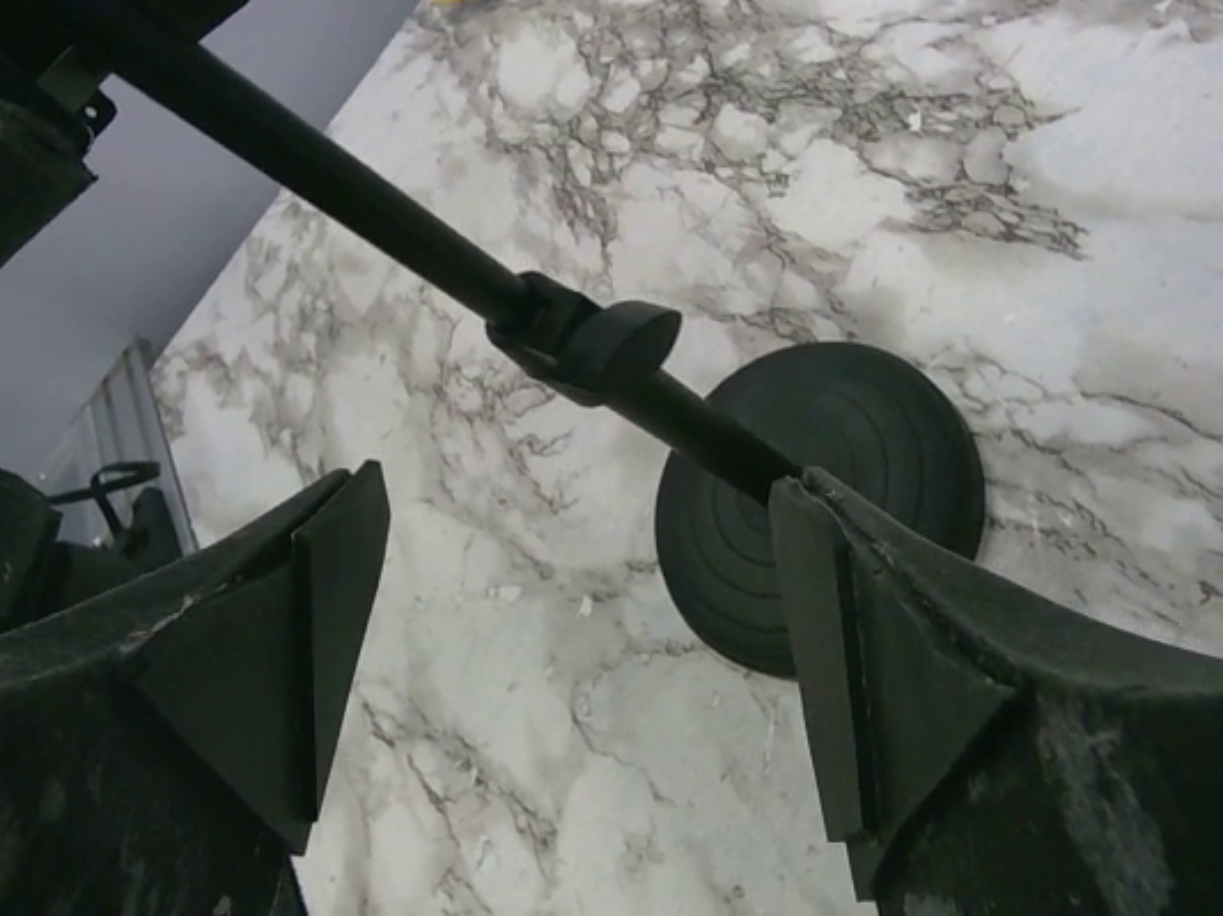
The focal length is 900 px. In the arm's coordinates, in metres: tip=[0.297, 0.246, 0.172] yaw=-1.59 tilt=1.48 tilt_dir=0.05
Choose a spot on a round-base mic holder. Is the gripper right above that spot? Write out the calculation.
Round-base mic holder: pixel (847, 409)
Where the gripper would land: (917, 686)
Offset right in the image ~ -0.001 m
Offset up in the image ~ 0.084 m
Image right, in the arm's axes = (cos(yaw), sin(yaw)) = (cos(-1.59), sin(-1.59)) = (-0.019, -1.000)
Image up, in the arm's axes = (-sin(yaw), cos(yaw)) = (1.000, -0.019)
Move = offset right * image right + offset up * image up = -0.001 * (-0.019, -1.000) + 0.084 * (1.000, -0.019) = (0.084, -0.001) m
Goal = tip + move = (0.297, 0.246) + (0.084, -0.001) = (0.381, 0.245) m
Length of the move = sqrt(0.084**2 + (-0.001)**2) = 0.084 m
Lined up (within 0.02 m)? 0.084 >= 0.02, so no
